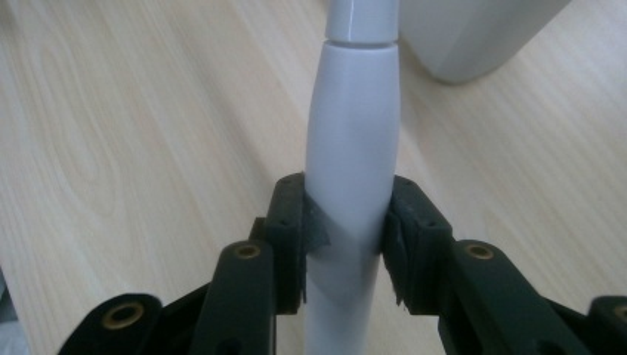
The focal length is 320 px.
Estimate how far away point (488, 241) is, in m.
0.18
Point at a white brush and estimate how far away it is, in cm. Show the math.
Position in the image: (354, 148)
Endpoints: (305, 174), (392, 180)
Apparent size = √((392 − 305)² + (180 − 174)²) = 87 px
Real size ≈ 2.3 cm
Depth = focal length × real size / apparent size = 320 × 2.3 / 87 = 8.5 cm
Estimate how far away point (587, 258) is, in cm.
18.4
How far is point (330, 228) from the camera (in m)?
0.09
